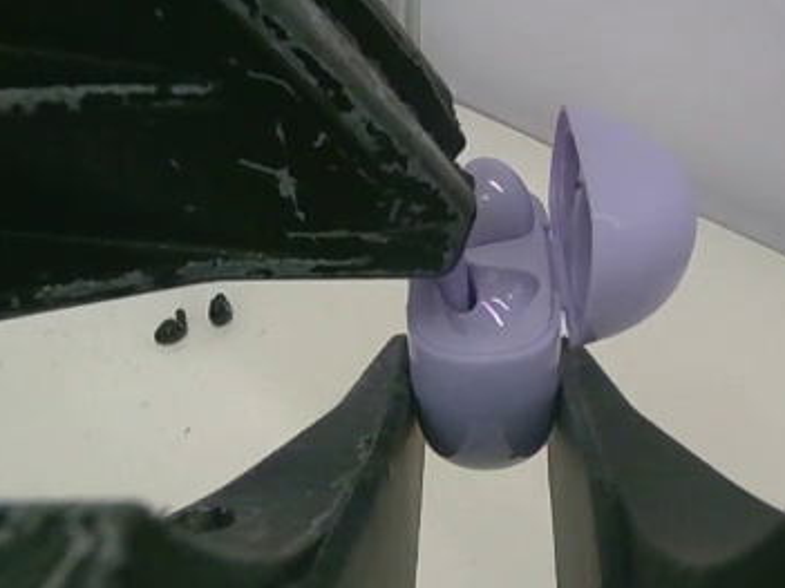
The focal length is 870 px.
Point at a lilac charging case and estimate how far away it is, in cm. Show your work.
Location: (587, 269)
Edge pixels: (418, 407), (645, 139)
Size in pixels = sqrt((645 - 418)**2 + (407 - 139)**2) = 351 px
Real size ~ 4.7 cm
Distance from the camera = focal length * real size / size in pixels = 870 * 4.7 / 351 = 11.6 cm
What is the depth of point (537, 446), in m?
0.12
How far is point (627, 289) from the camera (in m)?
0.11
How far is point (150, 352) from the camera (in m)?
0.52
